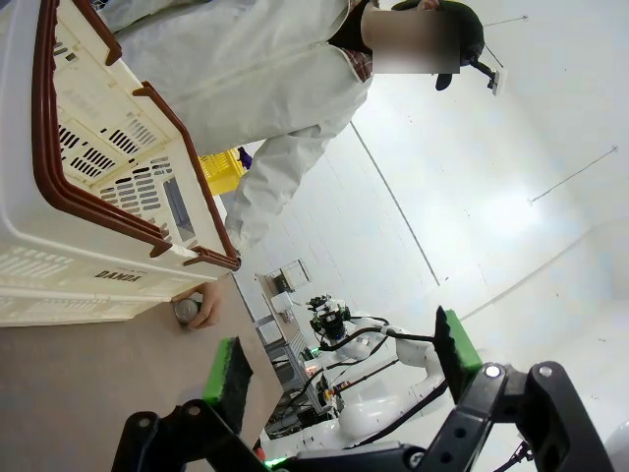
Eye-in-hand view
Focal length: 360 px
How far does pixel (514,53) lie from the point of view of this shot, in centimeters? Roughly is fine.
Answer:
392 centimeters.
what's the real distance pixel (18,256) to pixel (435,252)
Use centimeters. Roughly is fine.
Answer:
446 centimeters.
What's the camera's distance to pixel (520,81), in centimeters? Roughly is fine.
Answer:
408 centimeters.
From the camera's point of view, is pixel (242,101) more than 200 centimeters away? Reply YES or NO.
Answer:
NO.
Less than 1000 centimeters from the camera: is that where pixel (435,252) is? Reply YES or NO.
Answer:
YES.
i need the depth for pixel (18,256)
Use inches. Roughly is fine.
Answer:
7 inches.
